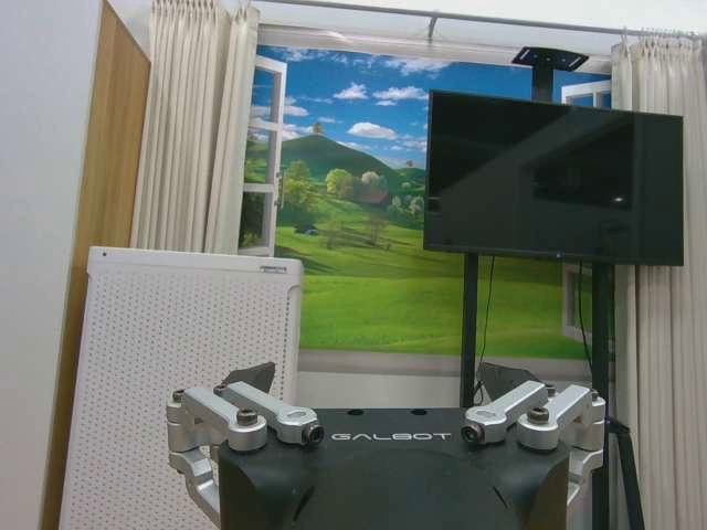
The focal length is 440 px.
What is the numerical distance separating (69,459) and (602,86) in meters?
2.310

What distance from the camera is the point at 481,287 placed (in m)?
1.730

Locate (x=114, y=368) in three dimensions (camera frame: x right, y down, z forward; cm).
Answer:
(-62.0, 25.1, 111.7)

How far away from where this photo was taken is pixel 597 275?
165.1 cm

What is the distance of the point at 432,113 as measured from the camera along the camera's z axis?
4.889 feet

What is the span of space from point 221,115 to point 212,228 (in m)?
0.422

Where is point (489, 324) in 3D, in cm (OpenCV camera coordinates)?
(53.7, 20.9, 172.2)

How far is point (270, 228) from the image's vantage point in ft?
5.591

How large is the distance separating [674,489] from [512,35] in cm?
188.6

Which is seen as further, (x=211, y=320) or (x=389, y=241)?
(x=389, y=241)

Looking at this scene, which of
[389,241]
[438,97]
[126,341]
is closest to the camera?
[126,341]

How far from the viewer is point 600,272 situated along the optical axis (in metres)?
1.648

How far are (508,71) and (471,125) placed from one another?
1.755 ft

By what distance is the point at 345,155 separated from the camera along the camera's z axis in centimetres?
174.9

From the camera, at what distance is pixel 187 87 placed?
158.4cm

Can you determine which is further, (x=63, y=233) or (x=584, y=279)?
(x=584, y=279)

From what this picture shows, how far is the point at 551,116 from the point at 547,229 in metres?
0.405

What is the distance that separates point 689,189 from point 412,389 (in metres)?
1.328

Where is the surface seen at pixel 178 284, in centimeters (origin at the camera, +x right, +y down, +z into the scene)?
(-46.4, 3.4, 114.5)

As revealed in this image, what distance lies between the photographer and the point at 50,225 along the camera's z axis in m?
1.164

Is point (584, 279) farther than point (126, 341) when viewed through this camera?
Yes

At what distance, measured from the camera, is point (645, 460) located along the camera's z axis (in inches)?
61.55

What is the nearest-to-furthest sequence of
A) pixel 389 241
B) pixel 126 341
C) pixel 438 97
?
pixel 126 341, pixel 438 97, pixel 389 241
